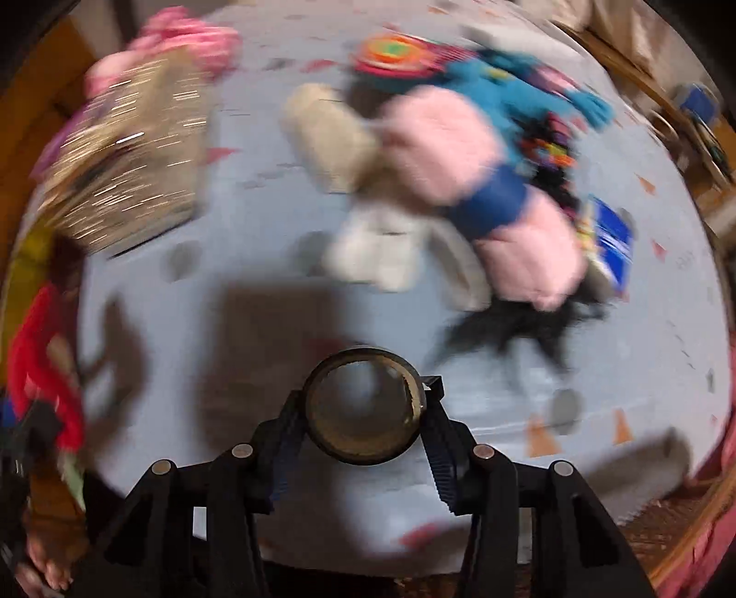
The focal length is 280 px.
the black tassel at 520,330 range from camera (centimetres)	15
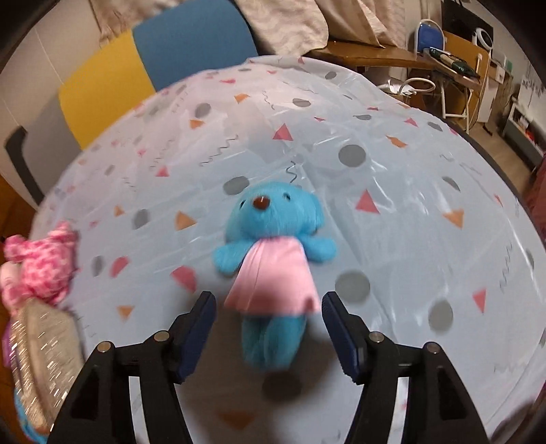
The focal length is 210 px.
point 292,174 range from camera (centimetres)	22
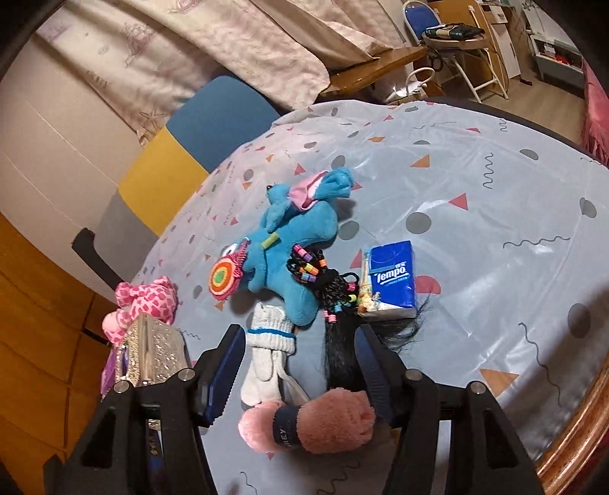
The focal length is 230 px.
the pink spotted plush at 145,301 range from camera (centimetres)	40
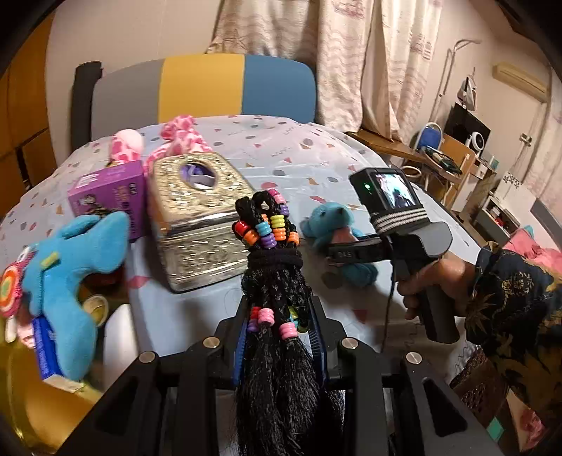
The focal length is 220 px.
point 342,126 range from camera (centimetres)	97
